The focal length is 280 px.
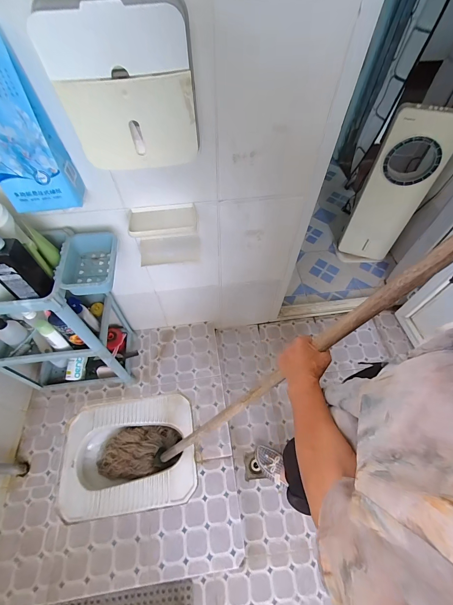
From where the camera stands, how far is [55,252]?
706mm

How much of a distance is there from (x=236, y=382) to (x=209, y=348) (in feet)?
0.675

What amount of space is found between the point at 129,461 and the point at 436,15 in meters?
2.536

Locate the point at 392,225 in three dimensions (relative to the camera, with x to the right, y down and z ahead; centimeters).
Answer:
(90.7, -41.9, 150.9)

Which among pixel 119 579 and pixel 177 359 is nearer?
pixel 119 579

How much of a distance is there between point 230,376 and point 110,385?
0.523m

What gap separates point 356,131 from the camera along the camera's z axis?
202.8cm

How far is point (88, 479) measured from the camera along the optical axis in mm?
1114

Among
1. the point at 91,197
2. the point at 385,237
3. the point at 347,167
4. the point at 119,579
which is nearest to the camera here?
the point at 91,197

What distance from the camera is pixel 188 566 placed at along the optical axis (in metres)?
0.881

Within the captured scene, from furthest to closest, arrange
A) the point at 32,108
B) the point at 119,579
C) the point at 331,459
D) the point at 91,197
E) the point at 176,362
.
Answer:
the point at 176,362 > the point at 119,579 > the point at 91,197 > the point at 32,108 > the point at 331,459

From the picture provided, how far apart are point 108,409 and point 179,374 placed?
31.6 centimetres

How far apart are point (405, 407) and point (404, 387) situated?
25mm

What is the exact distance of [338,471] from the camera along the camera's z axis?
32.5 centimetres

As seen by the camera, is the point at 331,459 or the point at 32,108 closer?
the point at 331,459

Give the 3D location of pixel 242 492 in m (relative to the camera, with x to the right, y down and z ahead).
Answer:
(0.060, 0.725, 1.074)

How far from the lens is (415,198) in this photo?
54.33 inches

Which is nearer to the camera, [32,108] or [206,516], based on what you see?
[32,108]

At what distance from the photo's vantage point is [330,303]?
1468 millimetres

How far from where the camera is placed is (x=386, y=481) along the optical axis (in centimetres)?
17.0

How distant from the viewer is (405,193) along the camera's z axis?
1.371m

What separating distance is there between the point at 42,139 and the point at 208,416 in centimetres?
99.6

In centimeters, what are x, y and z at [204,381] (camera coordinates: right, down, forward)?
(-9.5, 33.6, 119.1)
